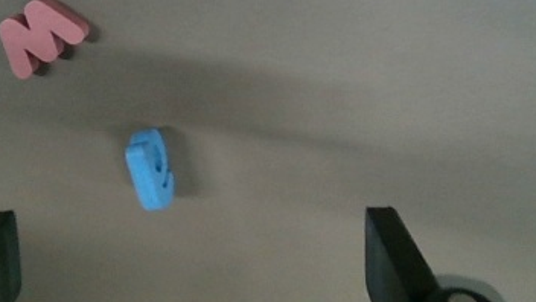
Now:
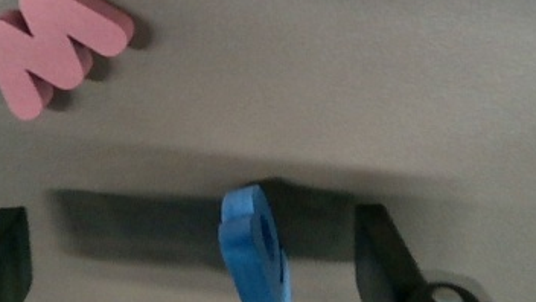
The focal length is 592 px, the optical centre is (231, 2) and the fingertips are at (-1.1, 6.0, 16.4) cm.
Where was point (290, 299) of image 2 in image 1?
[170, 195]
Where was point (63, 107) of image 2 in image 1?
[44, 73]
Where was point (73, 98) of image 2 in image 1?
[50, 68]
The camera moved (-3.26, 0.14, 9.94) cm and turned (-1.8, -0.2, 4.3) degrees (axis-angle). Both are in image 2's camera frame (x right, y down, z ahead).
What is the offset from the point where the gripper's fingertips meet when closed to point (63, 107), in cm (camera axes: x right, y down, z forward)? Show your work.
In image 1: (44, 73)
Lens distortion: small
With the camera's turn undone = (44, 73) rotated by (1.8, 0.2, -4.3) degrees = (52, 68)
Shift in y = 68 − 107 = -39 px
Pixels from centre = 68 − 2 = 66 px
Depth = (focal length × move down − pixels from centre × move ahead) / shift = (592 × 0.14 − 66 × 9.94) / (-39) = (82.88 − 656.04) / (-39) = -573.16 / (-39) = 14.7 cm
Right of the camera = (x − centre x) × depth / focal length = (63 − 231) × 14.7 / 592 = -4.2 cm
Down from the camera = (y − centre y) × depth / focal length = (107 − 2) × 14.7 / 592 = 2.6 cm
Offset = (right, down, depth) − fingertips = (-4.2, 2.6, 14.7) − (-1.1, 6.0, 16.4) = (-3.1, -3.4, -1.7) cm
Between the fingers? no
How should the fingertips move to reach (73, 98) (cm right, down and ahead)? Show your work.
In image 1: (50, 68)
Lens distortion: small
With the camera's turn undone = (50, 68) rotated by (1.8, 0.2, -4.3) degrees = (58, 62)
Shift in y = 62 − 98 = -36 px
Pixels from centre = 62 − 2 = 60 px
Depth = (focal length × move down − pixels from centre × move ahead) / shift = (592 × 0.14 − 60 × 9.94) / (-36) = (82.88 − 596.4) / (-36) = -513.52 / (-36) = 14.3 cm
Right of the camera = (x − centre x) × depth / focal length = (73 − 231) × 14.3 / 592 = -3.8 cm
Down from the camera = (y − centre y) × depth / focal length = (98 − 2) × 14.3 / 592 = 2.3 cm
Offset = (right, down, depth) − fingertips = (-3.8, 2.3, 14.3) − (-1.1, 6.0, 16.4) = (-2.7, -3.7, -2.1) cm
Between the fingers? no
